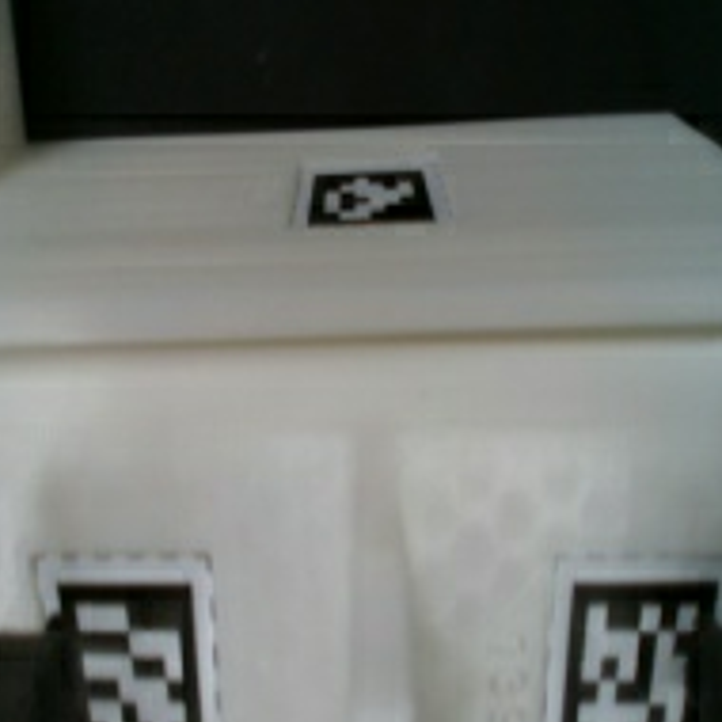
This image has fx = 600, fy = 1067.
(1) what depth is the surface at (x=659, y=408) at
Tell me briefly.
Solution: Maybe 78 mm.
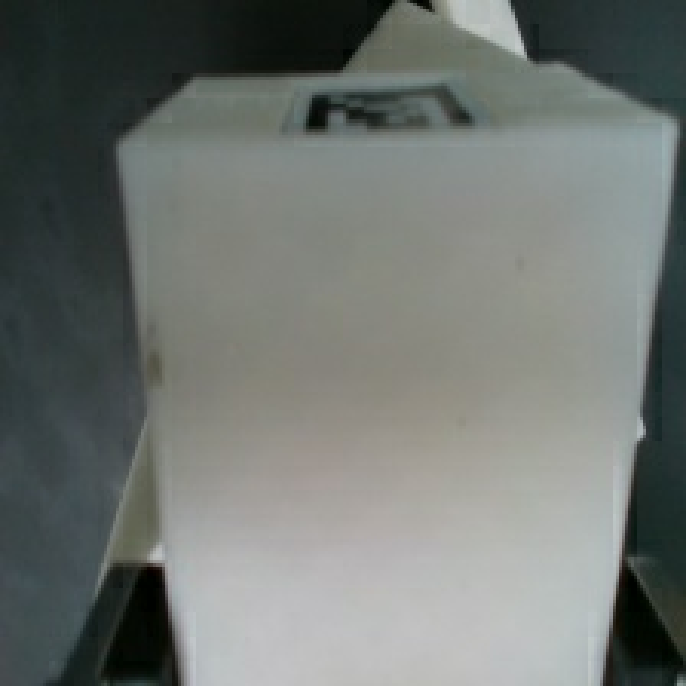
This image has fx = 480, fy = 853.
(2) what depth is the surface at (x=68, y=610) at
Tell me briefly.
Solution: Maybe 264 mm.
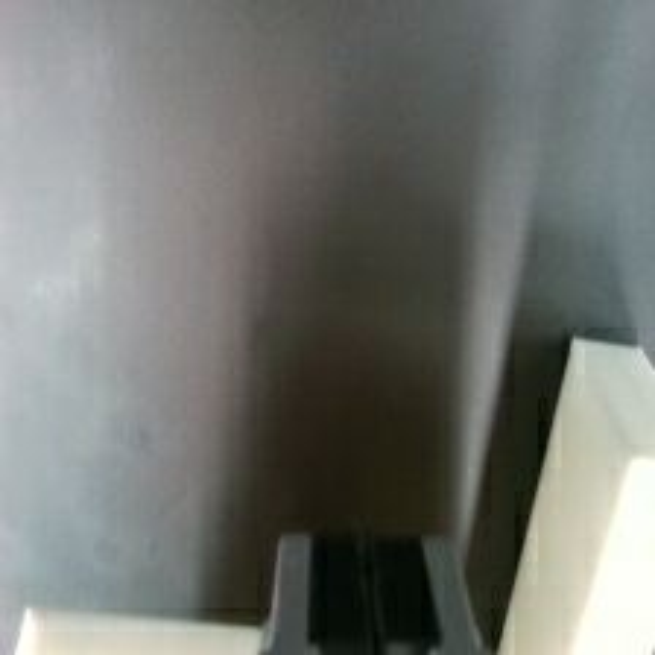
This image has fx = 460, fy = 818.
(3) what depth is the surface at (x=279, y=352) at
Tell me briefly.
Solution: Maybe 128 mm.
